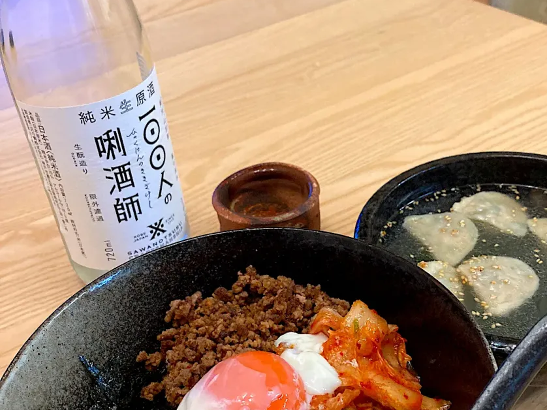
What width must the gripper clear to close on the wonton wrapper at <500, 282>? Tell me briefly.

Just about 0.04 m.

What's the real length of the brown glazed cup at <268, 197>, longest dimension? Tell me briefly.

That's around 0.06 m.

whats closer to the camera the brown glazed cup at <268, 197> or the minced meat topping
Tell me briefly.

The minced meat topping is nearer.

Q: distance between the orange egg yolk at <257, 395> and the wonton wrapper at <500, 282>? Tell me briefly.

Estimated: 0.14 m.

